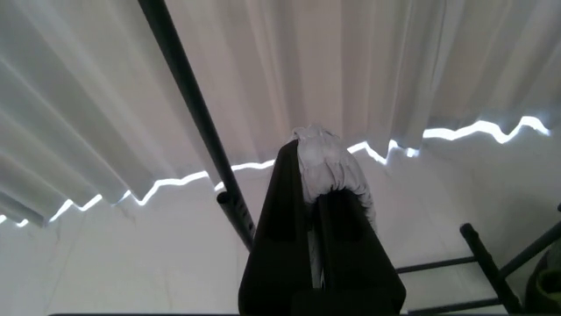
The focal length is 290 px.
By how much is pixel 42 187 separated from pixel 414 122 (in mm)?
1758

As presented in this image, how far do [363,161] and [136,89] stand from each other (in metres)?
1.037

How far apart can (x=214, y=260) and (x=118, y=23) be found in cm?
92.5

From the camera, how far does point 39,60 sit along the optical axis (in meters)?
0.901

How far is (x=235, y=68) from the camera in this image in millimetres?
1052

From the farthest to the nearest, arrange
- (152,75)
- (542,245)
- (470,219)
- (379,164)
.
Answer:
(379,164) > (470,219) > (152,75) > (542,245)

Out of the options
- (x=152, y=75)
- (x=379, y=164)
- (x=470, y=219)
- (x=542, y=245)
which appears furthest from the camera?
(x=379, y=164)

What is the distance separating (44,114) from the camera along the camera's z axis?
1.045 meters

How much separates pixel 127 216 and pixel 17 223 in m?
0.597

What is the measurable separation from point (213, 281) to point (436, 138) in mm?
1237

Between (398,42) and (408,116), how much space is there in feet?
1.227

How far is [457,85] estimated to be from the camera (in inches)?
47.29

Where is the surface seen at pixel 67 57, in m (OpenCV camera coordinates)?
(-0.704, -0.337, 0.933)

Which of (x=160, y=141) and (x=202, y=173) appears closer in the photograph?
(x=160, y=141)

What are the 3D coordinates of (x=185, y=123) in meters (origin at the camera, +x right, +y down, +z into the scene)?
(-0.379, -0.143, 1.143)

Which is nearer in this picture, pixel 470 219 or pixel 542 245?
pixel 542 245

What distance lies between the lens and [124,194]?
1.452 meters

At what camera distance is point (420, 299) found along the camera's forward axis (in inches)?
39.12

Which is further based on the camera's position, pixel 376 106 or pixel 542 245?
pixel 376 106

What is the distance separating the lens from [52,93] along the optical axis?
969 mm

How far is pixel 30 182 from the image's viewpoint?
1.301m

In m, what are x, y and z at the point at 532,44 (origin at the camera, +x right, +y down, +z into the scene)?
(0.969, -0.440, 1.085)

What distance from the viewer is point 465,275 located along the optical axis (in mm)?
1021
